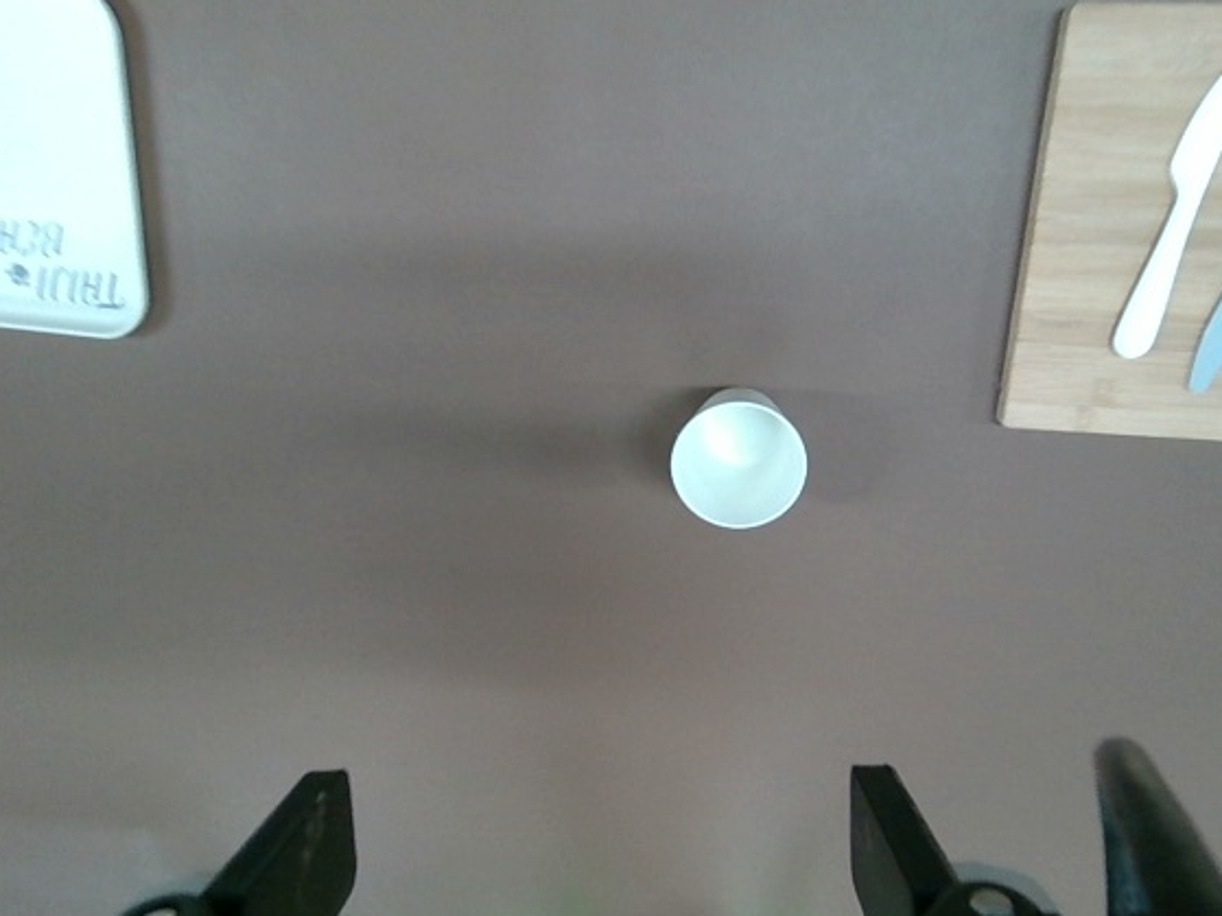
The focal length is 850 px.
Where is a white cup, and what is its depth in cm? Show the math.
Location: (742, 455)
Edge pixels: (691, 510), (784, 417)
Span in the image = sqrt((784 - 691)^2 + (510 - 417)^2) = 132 px
Actual span: about 7.8 cm
Depth = focal length * actual span / span in the image = 850 * 7.8 / 132 = 50.2 cm
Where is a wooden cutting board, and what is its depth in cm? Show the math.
Location: (1135, 64)
Edge pixels: (1174, 436), (1179, 6)
Span in the image = sqrt((1179 - 1174)^2 + (436 - 6)^2) = 430 px
Actual span: about 24.3 cm
Depth = focal length * actual span / span in the image = 850 * 24.3 / 430 = 48.0 cm
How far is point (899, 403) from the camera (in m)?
0.542
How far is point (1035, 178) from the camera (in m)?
0.489
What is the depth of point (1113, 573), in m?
0.563
